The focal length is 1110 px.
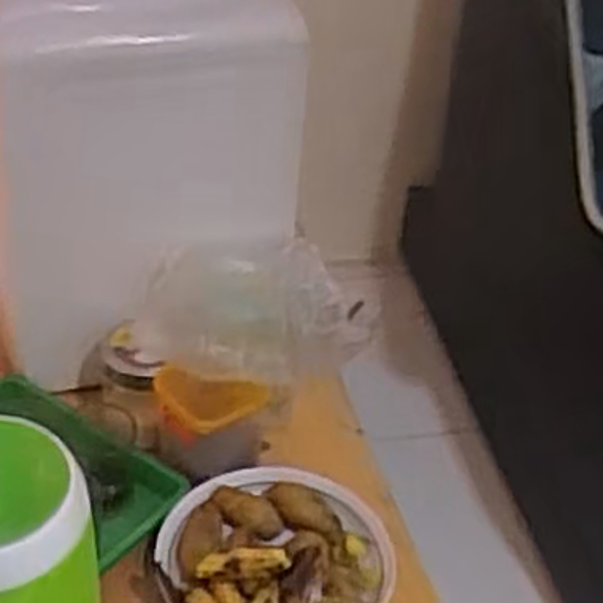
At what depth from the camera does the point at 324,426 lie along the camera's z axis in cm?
116.7

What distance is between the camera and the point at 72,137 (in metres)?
1.02

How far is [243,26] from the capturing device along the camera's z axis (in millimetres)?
1028

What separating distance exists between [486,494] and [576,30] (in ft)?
1.89

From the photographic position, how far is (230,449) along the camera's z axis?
1147mm

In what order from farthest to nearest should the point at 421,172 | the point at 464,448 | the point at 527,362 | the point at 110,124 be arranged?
the point at 421,172 > the point at 464,448 > the point at 527,362 > the point at 110,124

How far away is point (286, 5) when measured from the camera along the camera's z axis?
1053 mm

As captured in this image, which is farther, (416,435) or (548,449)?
(416,435)

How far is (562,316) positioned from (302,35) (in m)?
0.42

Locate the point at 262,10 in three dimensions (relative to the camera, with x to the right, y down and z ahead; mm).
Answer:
(-37, -272, 1043)

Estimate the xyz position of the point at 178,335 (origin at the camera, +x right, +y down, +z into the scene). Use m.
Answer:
(-0.117, 0.033, 1.054)

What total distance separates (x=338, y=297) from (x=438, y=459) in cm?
49.2

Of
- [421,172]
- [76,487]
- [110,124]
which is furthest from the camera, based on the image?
[421,172]

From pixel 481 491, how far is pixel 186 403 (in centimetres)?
54.8

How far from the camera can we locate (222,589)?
96.0 cm

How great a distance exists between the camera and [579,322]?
1200 millimetres

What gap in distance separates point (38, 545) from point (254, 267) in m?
0.41

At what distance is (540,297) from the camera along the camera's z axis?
121.2 cm

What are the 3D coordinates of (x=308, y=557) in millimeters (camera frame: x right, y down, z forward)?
(6, 226, 982)

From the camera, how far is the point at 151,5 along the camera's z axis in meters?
0.99

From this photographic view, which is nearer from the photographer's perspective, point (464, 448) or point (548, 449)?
point (548, 449)

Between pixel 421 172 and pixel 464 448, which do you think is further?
pixel 421 172

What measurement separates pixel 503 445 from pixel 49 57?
2.233ft
